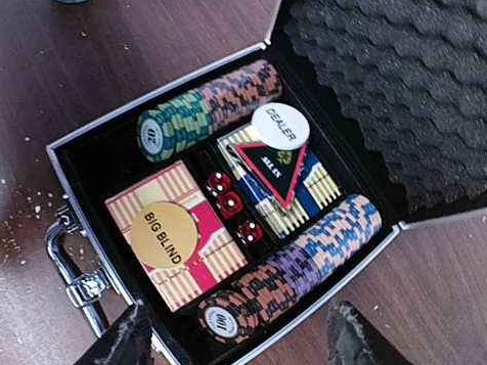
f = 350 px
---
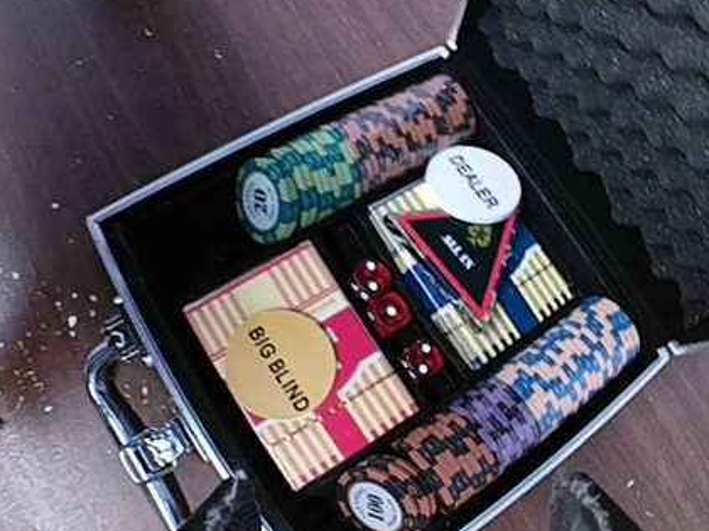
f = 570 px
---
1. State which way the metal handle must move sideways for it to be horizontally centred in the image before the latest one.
Right
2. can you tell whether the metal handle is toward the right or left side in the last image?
Left
